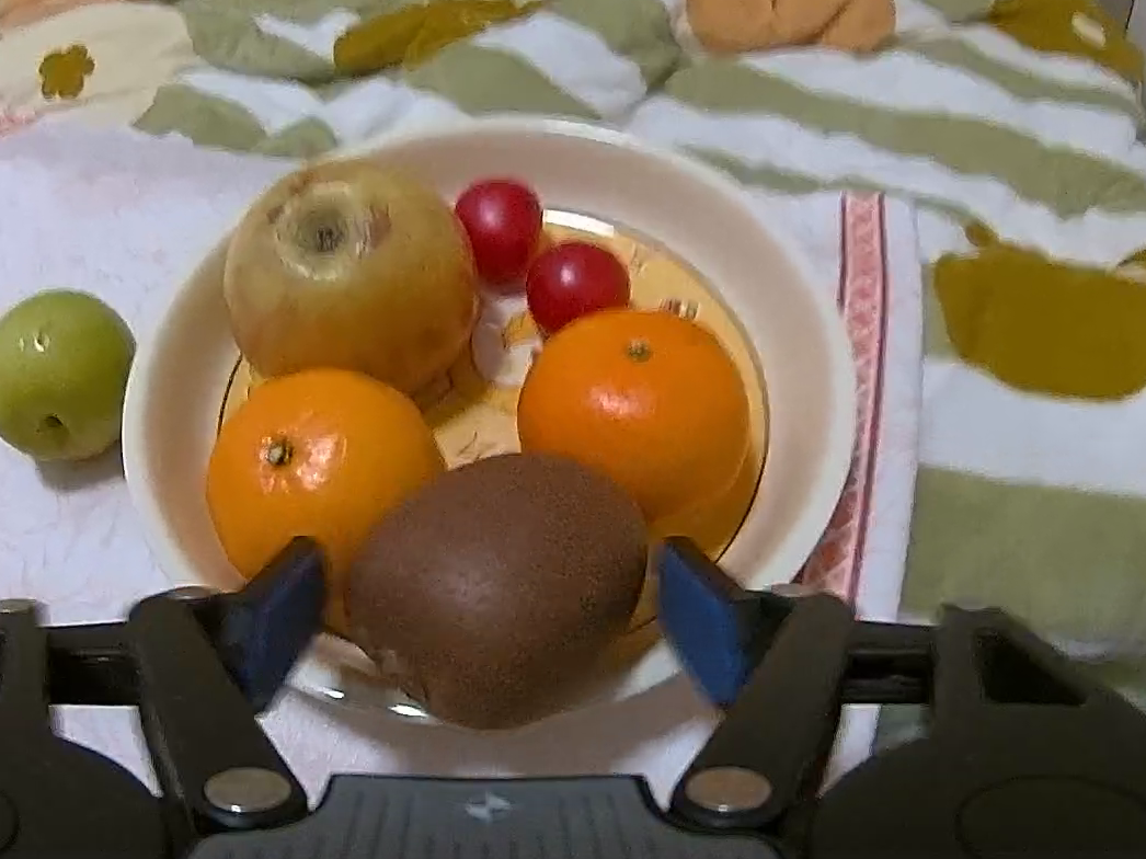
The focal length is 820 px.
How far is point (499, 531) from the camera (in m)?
0.130
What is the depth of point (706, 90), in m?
0.657
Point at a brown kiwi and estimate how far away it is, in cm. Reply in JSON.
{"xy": [488, 593], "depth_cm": 12.3}
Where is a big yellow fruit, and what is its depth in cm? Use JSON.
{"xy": [348, 266], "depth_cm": 20.4}
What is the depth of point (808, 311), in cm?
21.8
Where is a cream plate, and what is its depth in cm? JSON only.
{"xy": [683, 221], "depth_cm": 25.9}
